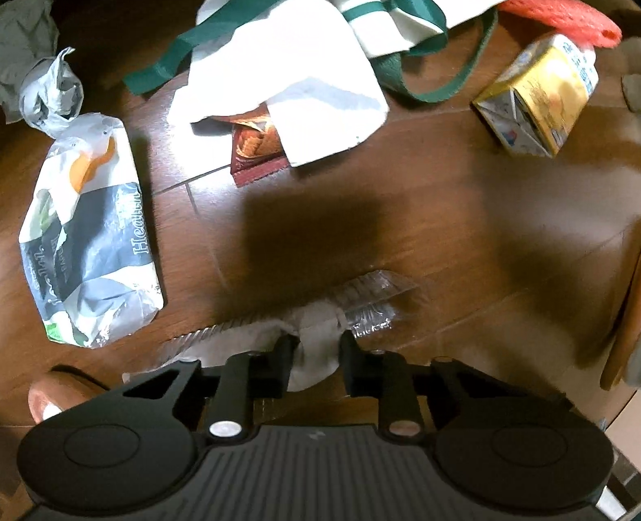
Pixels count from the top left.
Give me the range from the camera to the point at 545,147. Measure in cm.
13.1 cm
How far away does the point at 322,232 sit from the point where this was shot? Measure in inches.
6.8 in
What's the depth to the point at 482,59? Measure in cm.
15.1 cm
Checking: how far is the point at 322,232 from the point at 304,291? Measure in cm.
3.7 cm
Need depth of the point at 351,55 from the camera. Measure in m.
0.104 m
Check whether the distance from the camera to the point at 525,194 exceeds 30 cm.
no
